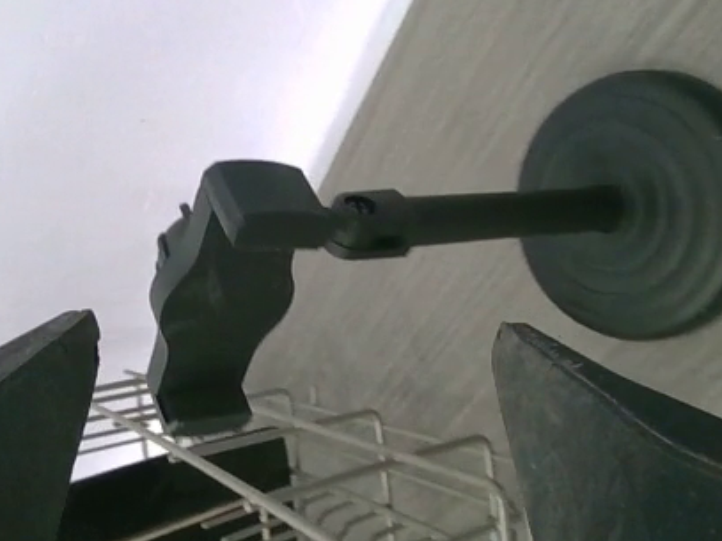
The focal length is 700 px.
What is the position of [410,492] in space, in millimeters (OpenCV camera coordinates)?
(30, 139, 444)

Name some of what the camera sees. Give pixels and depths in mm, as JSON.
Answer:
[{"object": "clip", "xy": [219, 298], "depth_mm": 172}]

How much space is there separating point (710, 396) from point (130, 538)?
30.5 centimetres

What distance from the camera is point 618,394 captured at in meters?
0.102

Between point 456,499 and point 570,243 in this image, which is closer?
point 570,243

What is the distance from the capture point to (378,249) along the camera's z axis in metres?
0.222

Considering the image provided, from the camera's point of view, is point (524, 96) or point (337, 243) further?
point (524, 96)

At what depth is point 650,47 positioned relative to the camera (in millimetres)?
299

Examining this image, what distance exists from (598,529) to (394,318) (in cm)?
34.9

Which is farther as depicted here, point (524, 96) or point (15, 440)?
point (524, 96)

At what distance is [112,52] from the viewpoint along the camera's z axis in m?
0.397

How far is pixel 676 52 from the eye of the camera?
11.40 inches

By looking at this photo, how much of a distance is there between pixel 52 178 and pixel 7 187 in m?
0.029

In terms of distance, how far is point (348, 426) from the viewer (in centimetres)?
49.4

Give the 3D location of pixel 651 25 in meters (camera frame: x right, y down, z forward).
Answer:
(0.122, -0.103, 0.298)

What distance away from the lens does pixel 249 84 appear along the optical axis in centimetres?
45.9

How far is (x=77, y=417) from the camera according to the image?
13.3 cm

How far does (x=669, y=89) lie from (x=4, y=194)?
0.398 metres
